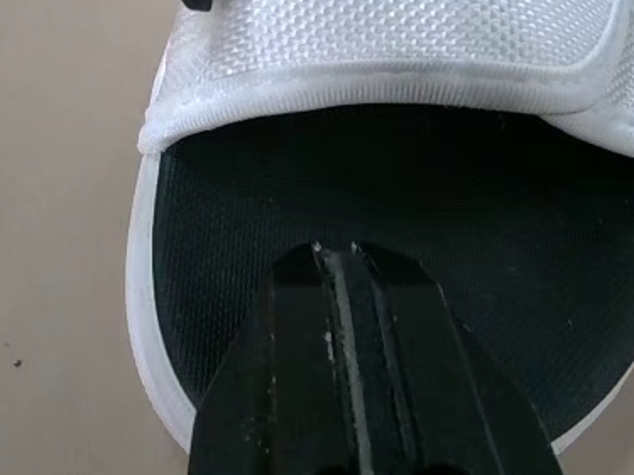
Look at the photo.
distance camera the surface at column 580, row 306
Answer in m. 0.110 m
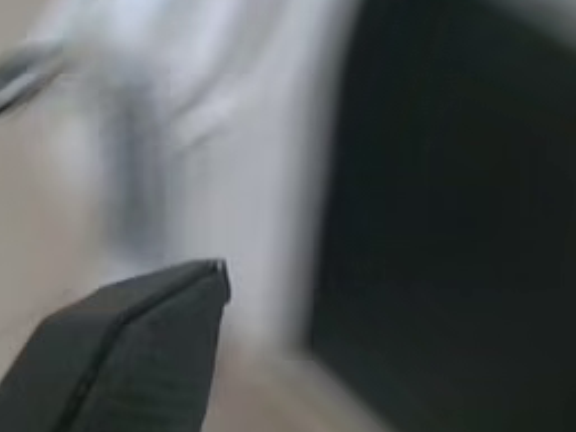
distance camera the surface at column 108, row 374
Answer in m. 0.073 m
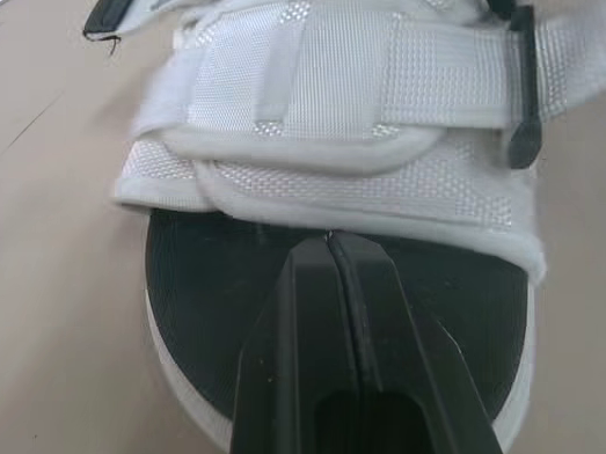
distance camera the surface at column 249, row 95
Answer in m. 0.109 m
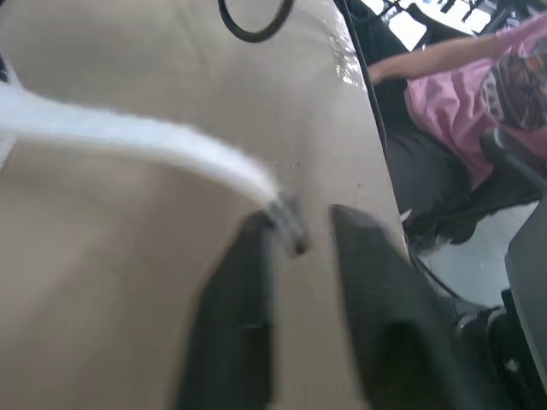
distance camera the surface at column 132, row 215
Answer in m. 0.111 m
